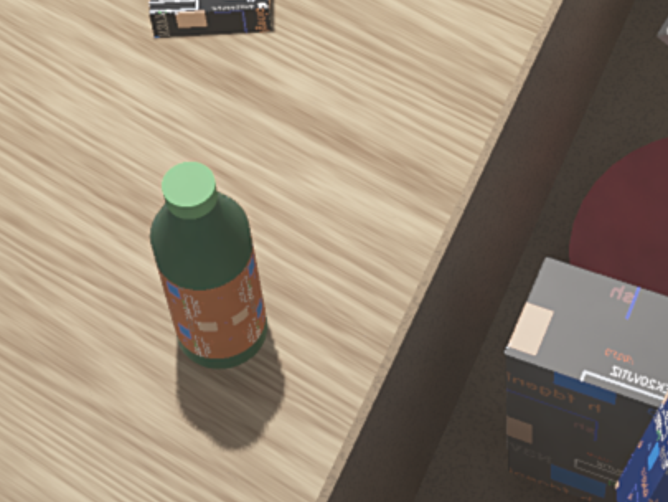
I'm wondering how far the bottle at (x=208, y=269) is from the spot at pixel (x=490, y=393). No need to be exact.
203 mm
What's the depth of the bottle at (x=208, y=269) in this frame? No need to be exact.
958 mm
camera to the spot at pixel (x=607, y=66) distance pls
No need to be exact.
1162 mm
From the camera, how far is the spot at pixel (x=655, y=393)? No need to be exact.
827 mm
